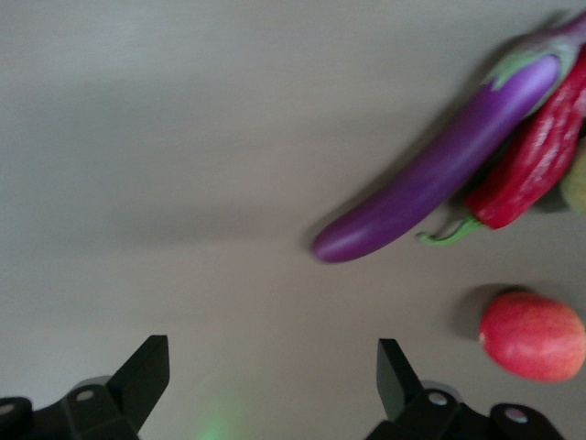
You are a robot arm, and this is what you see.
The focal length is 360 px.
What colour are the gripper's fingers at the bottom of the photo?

Black

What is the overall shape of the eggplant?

Long and slightly curved

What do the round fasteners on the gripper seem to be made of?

They seem to be made of metal.

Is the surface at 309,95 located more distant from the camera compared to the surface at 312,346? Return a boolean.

False

